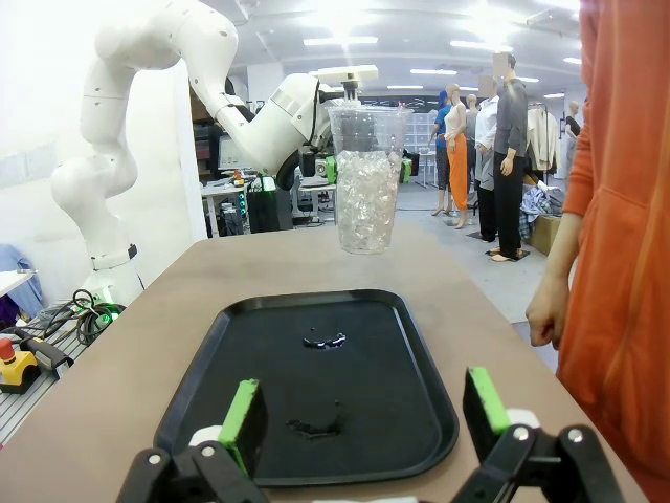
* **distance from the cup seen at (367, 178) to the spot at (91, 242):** 69.5 cm
